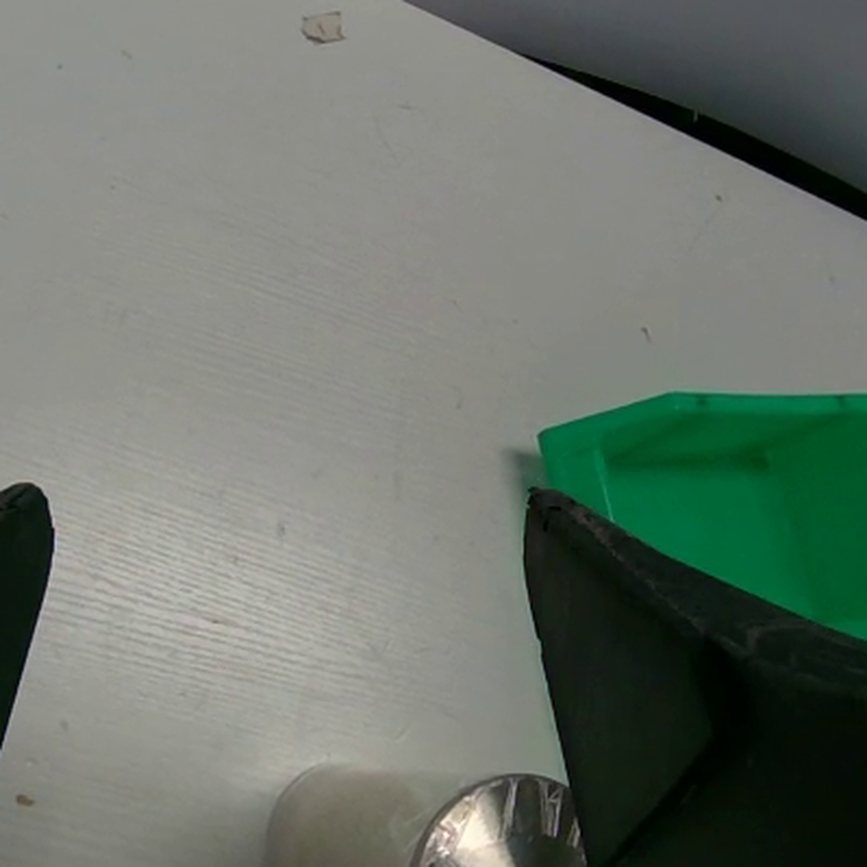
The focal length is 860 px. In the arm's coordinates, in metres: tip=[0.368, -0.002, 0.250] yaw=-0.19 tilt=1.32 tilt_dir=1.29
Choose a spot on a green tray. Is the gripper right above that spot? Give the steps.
Green tray: pixel (781, 494)
Spot straight below the gripper: (114, 666)
Error right in the image ≈ 0.366 m
Error up in the image ≈ 0.111 m
Image right, in the arm's axes = (cos(yaw), sin(yaw)) = (cos(-0.19), sin(-0.19)) = (0.982, -0.189)
Image up, in the arm's axes = (-sin(yaw), cos(yaw)) = (0.189, 0.982)
Move = error right × image right + error up × image up = 0.366 × (0.982, -0.189) + 0.111 × (0.189, 0.982) = (0.380, 0.040) m
Target = tip + move = (0.368, -0.002) + (0.380, 0.040) = (0.748, 0.038) m
Length of the move = √(0.380² + 0.040²) = 0.382 m
Lined up (within 0.02 m)? 0.382 ≥ 0.02, so no
